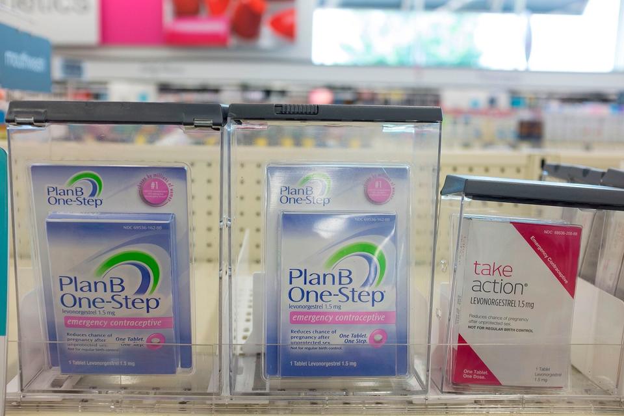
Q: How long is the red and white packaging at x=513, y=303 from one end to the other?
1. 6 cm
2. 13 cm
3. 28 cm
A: 2. 13 cm
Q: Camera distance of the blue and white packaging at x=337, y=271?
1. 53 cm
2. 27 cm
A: 1. 53 cm
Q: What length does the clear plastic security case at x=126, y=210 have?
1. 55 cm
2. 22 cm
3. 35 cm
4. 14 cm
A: 2. 22 cm
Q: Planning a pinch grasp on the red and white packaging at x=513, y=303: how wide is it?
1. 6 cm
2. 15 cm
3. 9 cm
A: 3. 9 cm
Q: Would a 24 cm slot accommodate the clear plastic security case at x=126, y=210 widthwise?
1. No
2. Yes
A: 2. Yes
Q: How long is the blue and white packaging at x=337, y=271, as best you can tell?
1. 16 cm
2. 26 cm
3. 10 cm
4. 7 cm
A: 1. 16 cm
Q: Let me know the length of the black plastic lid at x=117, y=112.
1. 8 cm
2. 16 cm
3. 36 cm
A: 2. 16 cm
